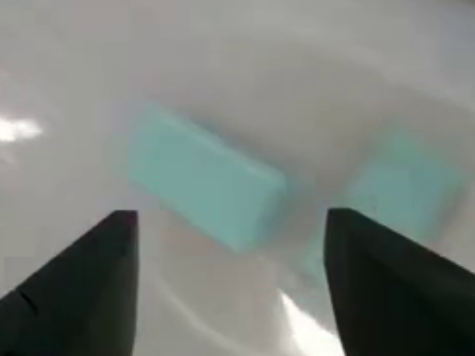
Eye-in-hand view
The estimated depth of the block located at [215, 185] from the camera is 234mm.
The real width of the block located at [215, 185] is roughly 33mm.
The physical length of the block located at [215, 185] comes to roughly 64mm.
